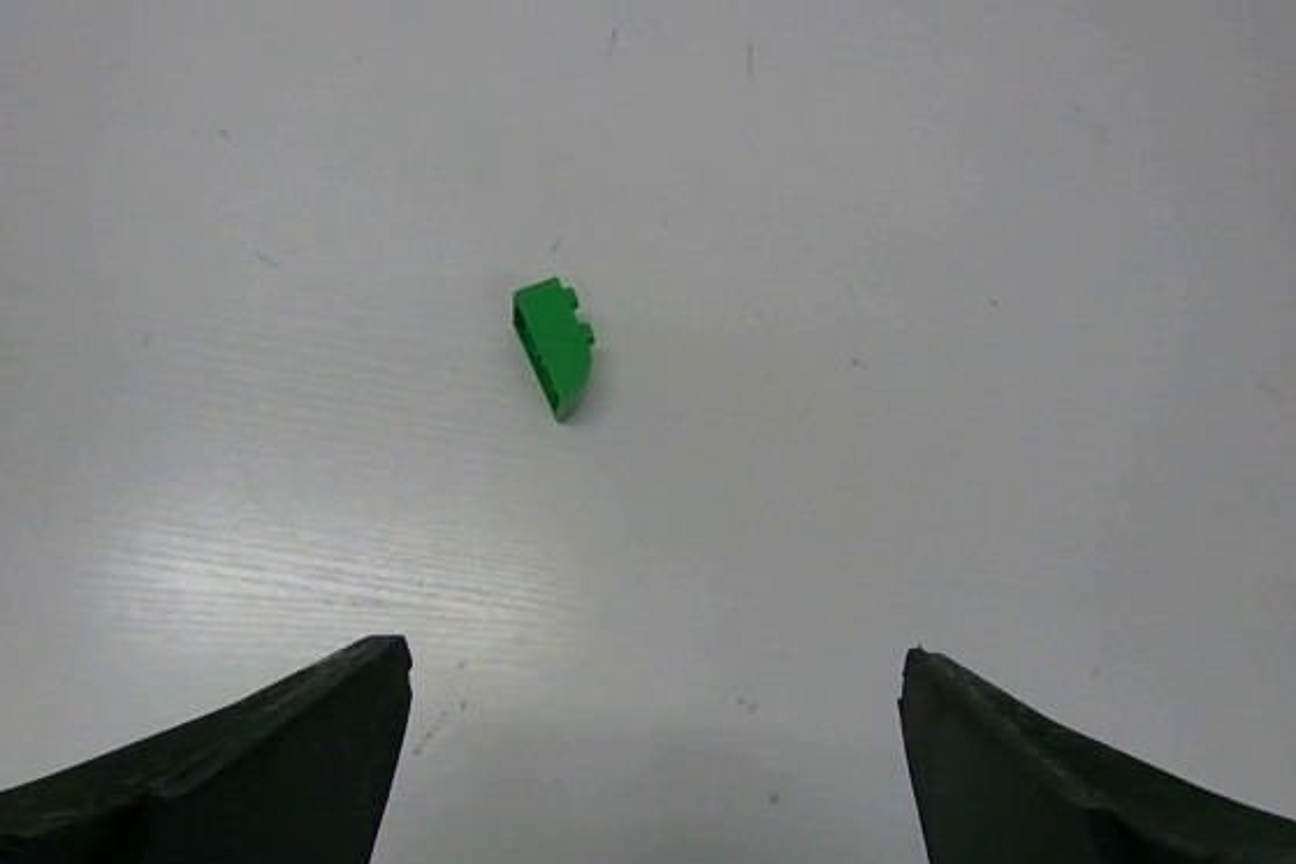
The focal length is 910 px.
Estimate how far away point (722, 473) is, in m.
0.39
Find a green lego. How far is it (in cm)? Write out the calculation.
Position in the image: (555, 337)
Endpoints: (534, 285), (581, 394)
Size in pixels = sqrt((581 - 534)^2 + (394 - 285)^2) = 119 px
Actual size: about 4.6 cm
Distance from the camera = focal length * actual size / size in pixels = 910 * 4.6 / 119 = 35.2 cm
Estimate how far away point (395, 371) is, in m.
0.37
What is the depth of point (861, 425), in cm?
40.7
